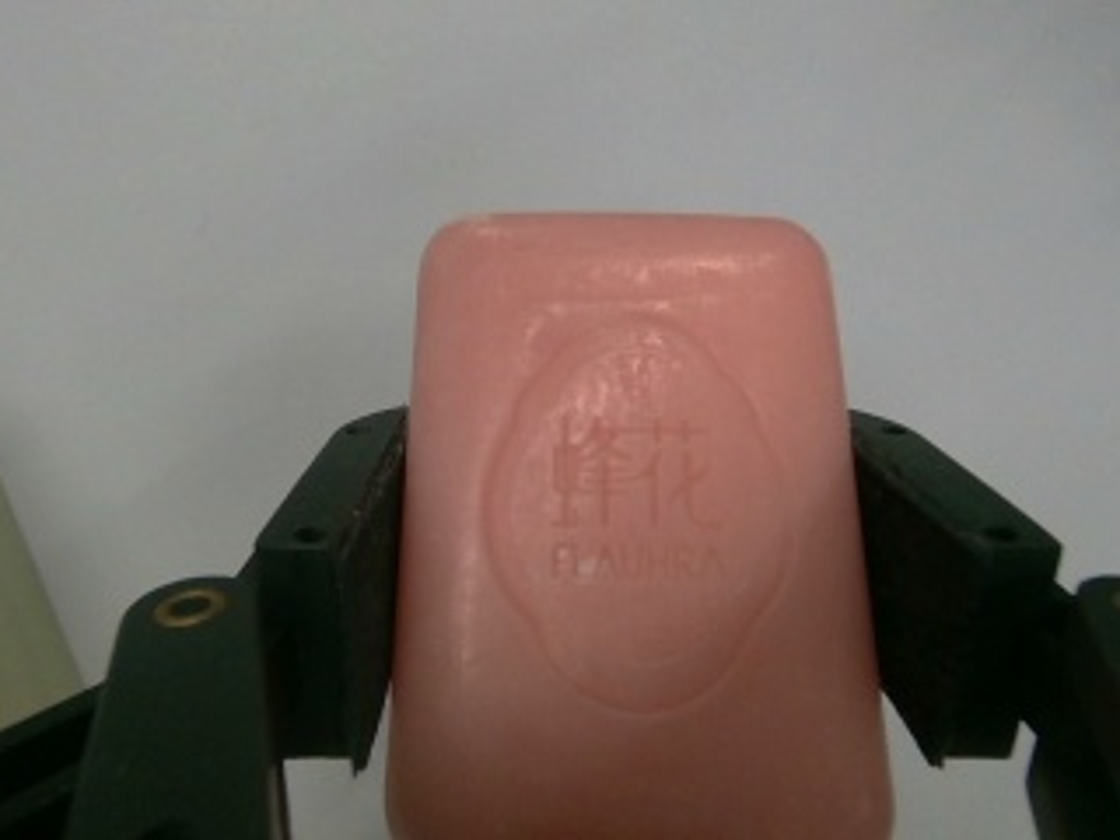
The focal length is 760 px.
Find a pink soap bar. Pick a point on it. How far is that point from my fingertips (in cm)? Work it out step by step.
Where the fingertips would meet: pixel (600, 470), depth ≈ 11.4 cm
Pink soap bar: pixel (635, 691), depth ≈ 7.1 cm
Forward = object depth − fingertip depth = 7.1 − 11.4 = -4.3 cm
Right of the fingertips ≈ 0.0 cm
Down from the fingertips ≈ 1.8 cm
Total distance = √(forward² + right² + down²) = √((-4.3)² + 0.0² + 1.8²) = 4.7 cm
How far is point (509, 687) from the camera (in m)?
0.072
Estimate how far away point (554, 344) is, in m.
0.079
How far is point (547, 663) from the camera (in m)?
0.072
